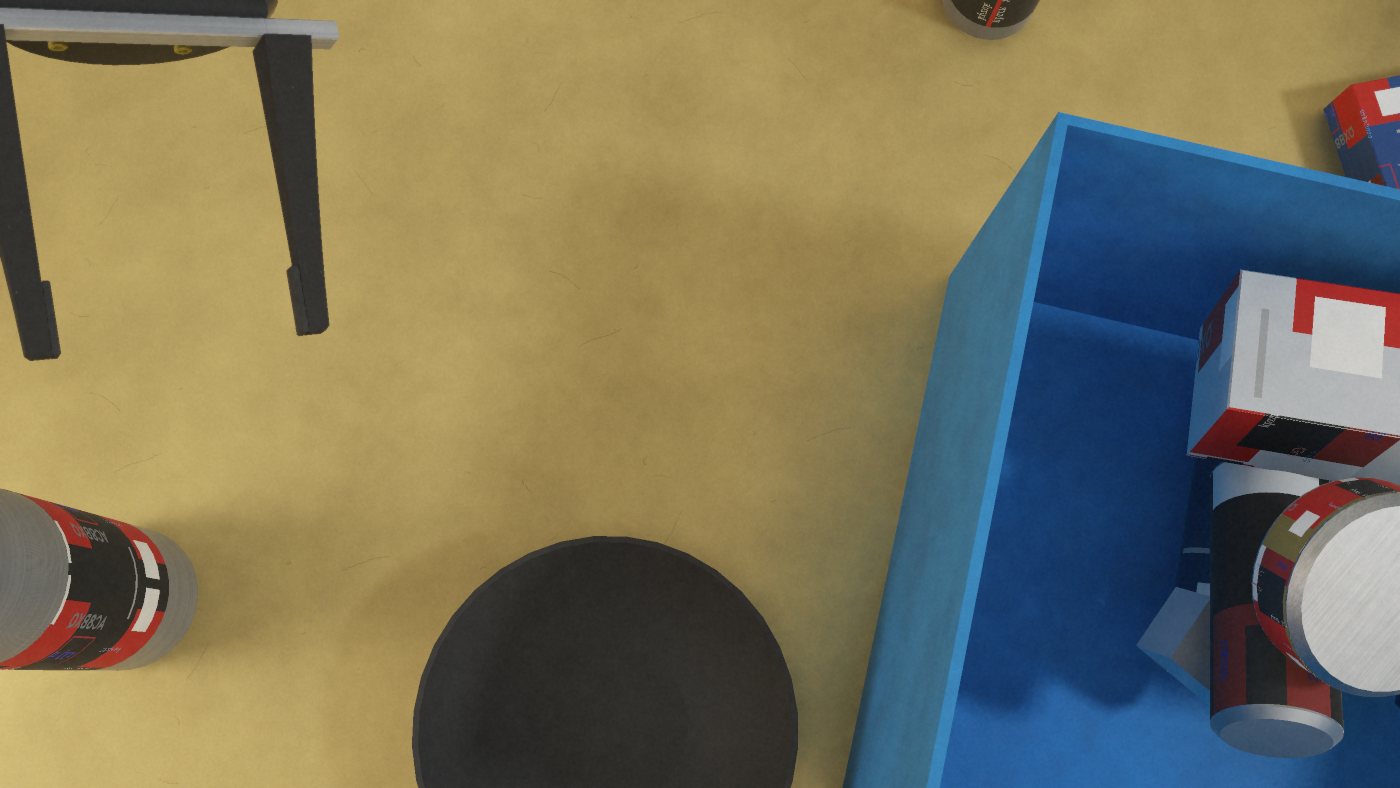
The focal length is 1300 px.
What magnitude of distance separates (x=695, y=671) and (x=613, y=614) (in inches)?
2.07

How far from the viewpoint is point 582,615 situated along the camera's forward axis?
68.4cm

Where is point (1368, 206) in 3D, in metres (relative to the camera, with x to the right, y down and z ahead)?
(0.272, -0.076, 0.529)

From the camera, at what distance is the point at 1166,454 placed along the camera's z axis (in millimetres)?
716

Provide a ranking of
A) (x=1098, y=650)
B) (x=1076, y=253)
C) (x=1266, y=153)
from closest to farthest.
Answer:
(x=1076, y=253)
(x=1098, y=650)
(x=1266, y=153)

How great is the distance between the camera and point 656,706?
68.2 cm

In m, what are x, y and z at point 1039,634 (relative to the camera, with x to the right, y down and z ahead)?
(0.181, 0.129, 0.694)

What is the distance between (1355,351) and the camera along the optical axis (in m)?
0.55

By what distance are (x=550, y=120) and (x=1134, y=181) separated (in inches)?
13.57

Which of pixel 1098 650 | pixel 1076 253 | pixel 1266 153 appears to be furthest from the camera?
pixel 1266 153

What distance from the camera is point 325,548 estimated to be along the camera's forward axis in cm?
70.2

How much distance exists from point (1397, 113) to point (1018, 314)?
1.208 feet

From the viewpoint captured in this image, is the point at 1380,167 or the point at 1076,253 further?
the point at 1380,167

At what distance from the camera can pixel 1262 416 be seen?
0.55 meters

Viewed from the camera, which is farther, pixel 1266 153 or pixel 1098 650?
pixel 1266 153

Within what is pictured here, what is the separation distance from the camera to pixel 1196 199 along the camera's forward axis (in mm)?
560

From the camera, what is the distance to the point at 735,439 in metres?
0.72

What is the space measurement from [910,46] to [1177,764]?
428 millimetres

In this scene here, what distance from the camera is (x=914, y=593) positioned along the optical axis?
596mm

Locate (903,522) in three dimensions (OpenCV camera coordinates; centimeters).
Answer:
(10.8, 6.8, 68.7)

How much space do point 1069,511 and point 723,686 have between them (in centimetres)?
21.1

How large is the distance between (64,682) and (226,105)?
33.3cm
